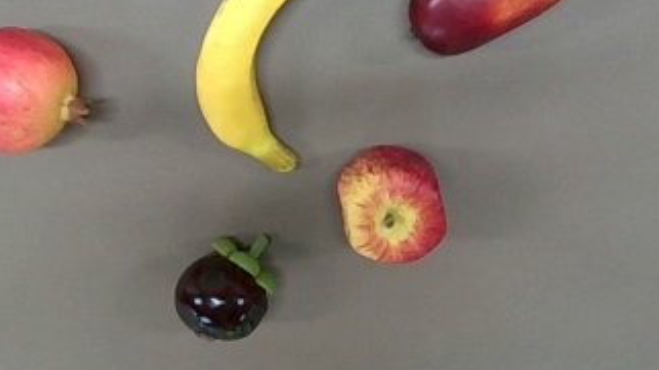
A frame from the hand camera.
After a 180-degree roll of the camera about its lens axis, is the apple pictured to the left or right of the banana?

left

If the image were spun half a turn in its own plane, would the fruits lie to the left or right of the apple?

right

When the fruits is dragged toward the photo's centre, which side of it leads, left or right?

right

